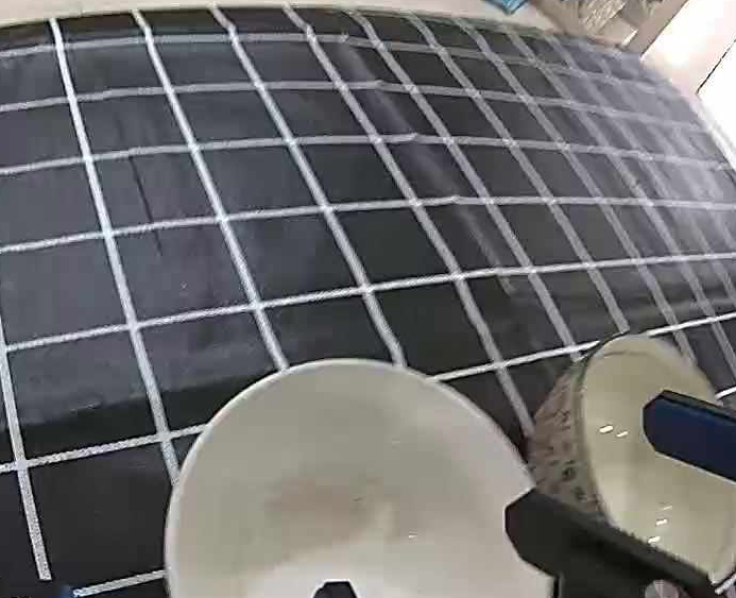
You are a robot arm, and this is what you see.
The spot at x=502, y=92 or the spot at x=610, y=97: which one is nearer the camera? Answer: The spot at x=502, y=92.
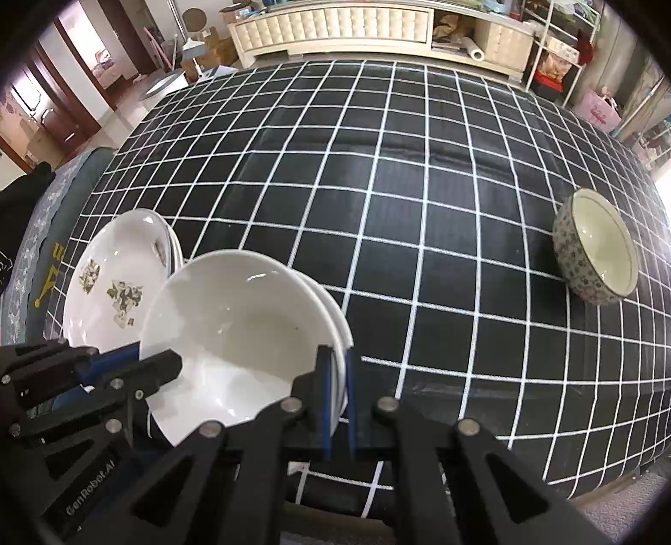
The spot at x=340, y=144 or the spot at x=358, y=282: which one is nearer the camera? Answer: The spot at x=358, y=282.
